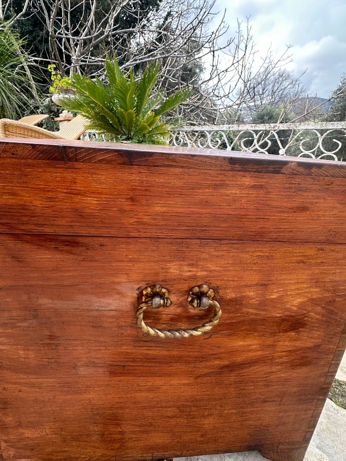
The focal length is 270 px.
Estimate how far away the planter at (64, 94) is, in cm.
365.2
